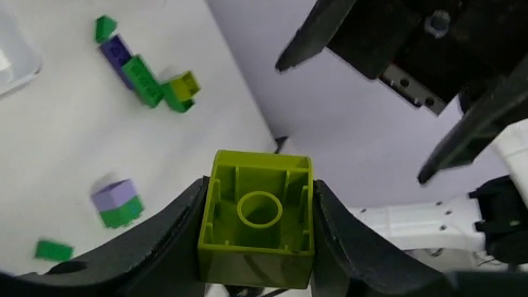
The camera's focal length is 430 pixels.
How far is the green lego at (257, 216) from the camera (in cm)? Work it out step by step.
Actual span: about 4.0 cm
Endpoints: (253, 286), (262, 154)
Apparent span = sqrt((262 - 253)^2 + (286 - 154)^2) = 132 px
Distance = focal length * actual span / apparent span = 430 * 4.0 / 132 = 13.0 cm
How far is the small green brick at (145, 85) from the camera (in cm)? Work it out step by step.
Actual span: about 6.3 cm
Endpoints: (130, 61), (158, 104)
Apparent span = sqrt((158 - 130)^2 + (104 - 61)^2) = 51 px
Distance = focal length * actual span / apparent span = 430 * 6.3 / 51 = 53.1 cm
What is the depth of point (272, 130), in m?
0.906
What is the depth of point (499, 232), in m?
0.498
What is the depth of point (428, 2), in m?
0.256
